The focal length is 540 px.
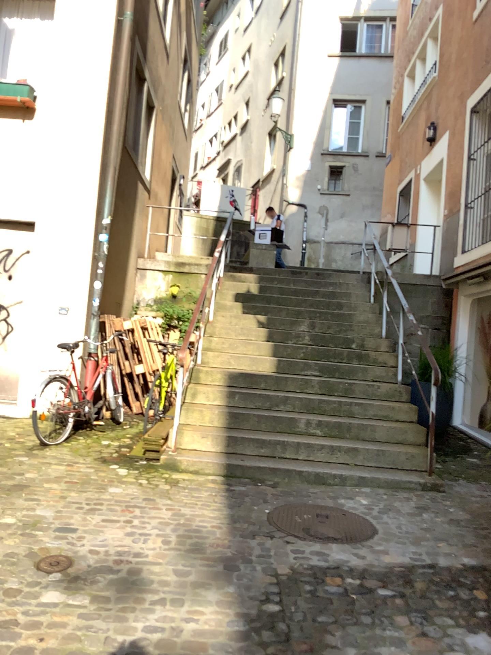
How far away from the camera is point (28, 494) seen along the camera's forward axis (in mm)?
3650

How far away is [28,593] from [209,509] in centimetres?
143

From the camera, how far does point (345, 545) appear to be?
324 centimetres

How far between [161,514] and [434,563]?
1.67 meters

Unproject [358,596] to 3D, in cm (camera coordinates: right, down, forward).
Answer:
(54, 131, 262)

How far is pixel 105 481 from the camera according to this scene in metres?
4.03

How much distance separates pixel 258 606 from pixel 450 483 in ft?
9.30

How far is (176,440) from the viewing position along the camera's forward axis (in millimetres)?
4801

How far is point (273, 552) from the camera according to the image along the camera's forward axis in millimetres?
3068

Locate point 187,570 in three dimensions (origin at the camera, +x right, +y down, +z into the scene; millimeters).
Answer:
(-304, 1245, 2760)

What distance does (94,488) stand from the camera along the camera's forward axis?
12.6 ft

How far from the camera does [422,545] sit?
10.8 ft

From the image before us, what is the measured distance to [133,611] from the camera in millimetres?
2352

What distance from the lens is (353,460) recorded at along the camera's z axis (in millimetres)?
4805

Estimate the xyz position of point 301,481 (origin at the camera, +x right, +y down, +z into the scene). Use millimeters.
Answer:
(455, 1280, 4473)
